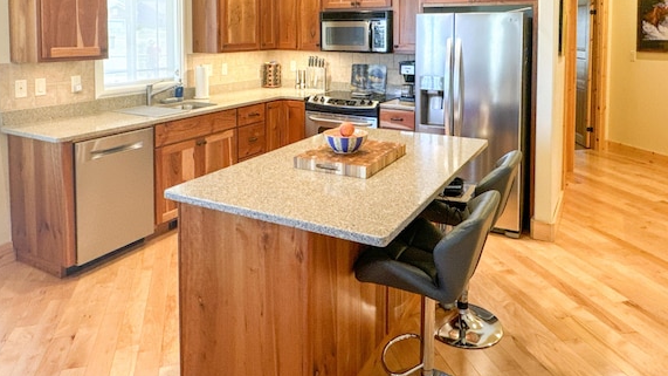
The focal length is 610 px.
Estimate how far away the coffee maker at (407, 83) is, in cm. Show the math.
Endpoints: (407, 60), (407, 100)
Actual span ≈ 37.4 cm
Span in pixels = 100 − 60 = 40 px
Depth = focal length × actual span / span in pixels = 610 × 37.4 / 40 = 570.4 cm
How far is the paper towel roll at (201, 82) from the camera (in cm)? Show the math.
Endpoints: (201, 64), (202, 99)
Actual span ≈ 30.8 cm
Span in pixels = √((202 − 201)² + (99 − 64)²) = 35 px
Depth = focal length × actual span / span in pixels = 610 × 30.8 / 35 = 536.8 cm
